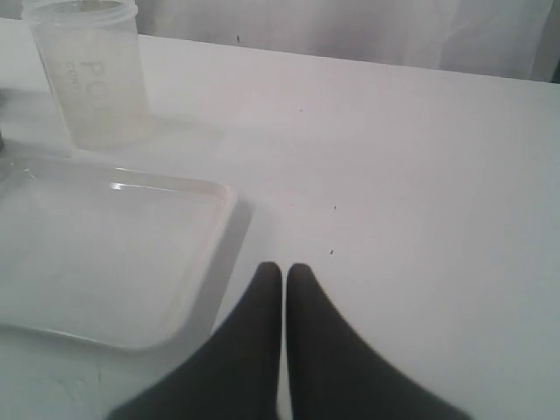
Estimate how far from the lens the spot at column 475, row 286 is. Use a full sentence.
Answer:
The spot at column 475, row 286 sits 0.325 m from the camera.
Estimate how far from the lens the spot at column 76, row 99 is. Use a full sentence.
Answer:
The spot at column 76, row 99 sits 0.428 m from the camera.
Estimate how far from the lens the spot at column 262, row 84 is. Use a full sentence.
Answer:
The spot at column 262, row 84 sits 0.635 m from the camera.
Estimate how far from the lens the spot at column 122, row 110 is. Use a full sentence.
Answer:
The spot at column 122, row 110 sits 0.456 m from the camera.
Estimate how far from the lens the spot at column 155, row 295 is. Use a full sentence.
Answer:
The spot at column 155, row 295 sits 0.310 m from the camera.
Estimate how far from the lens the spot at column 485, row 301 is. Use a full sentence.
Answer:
The spot at column 485, row 301 sits 0.314 m from the camera.
